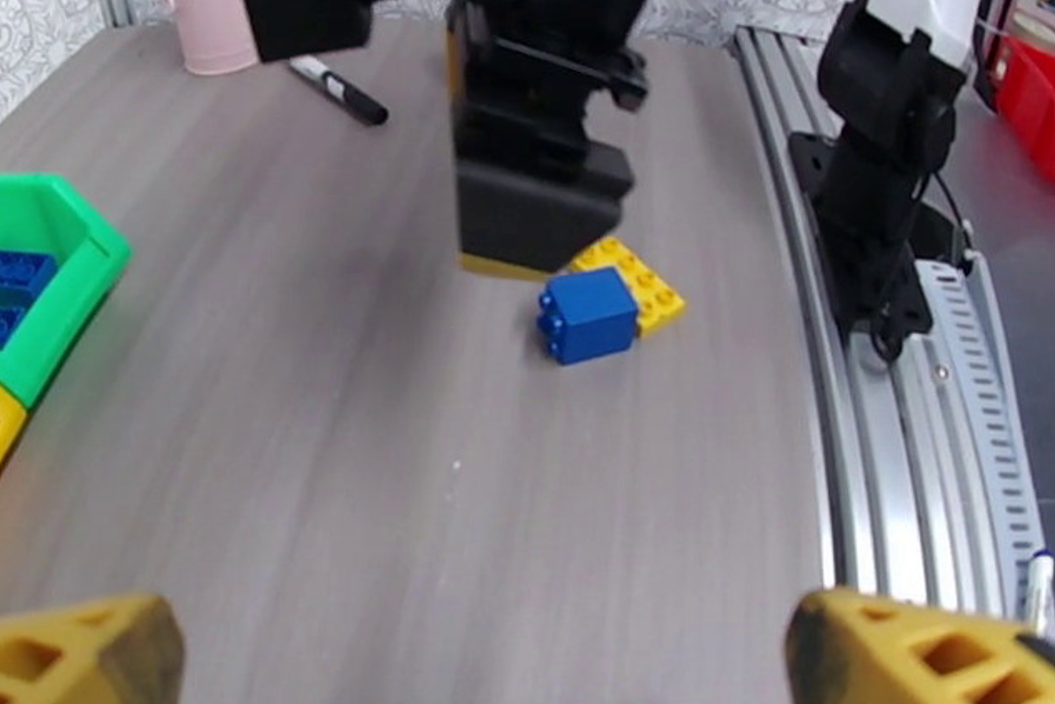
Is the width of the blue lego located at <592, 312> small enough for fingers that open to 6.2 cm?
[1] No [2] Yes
2

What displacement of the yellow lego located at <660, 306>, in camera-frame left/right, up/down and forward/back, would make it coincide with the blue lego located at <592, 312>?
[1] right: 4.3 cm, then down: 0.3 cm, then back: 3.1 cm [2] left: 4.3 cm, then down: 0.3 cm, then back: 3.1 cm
2

